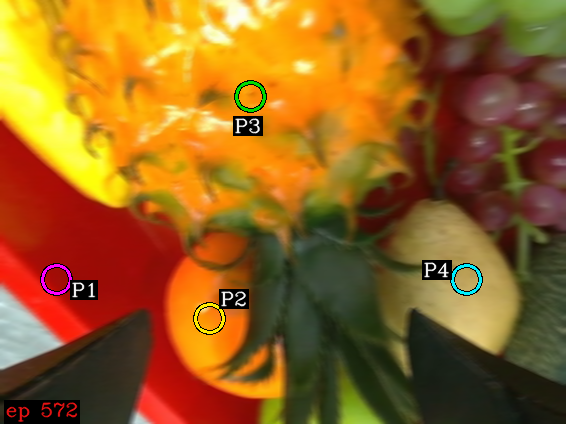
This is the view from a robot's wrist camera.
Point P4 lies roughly 0.082 meters from the fingertips.
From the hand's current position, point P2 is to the left.
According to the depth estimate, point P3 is 0.106 meters from the camera.
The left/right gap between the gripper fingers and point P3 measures 0.005 meters left.
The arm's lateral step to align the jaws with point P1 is 0.078 meters left.
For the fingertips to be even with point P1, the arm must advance 0.015 meters.
